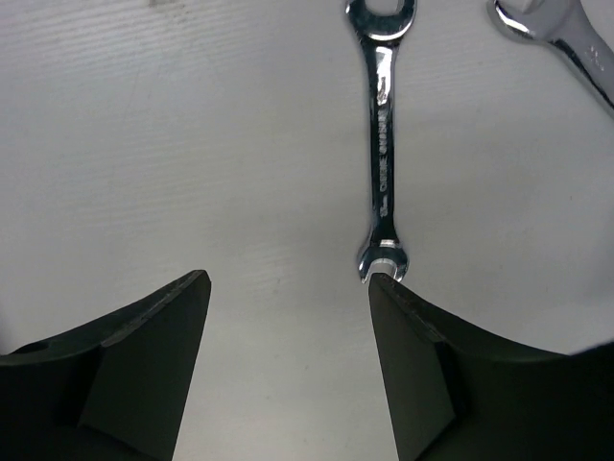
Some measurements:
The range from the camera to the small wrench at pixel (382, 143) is 220 mm.
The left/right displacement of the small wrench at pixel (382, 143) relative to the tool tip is 51 mm to the right.
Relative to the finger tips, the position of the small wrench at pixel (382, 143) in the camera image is higher.
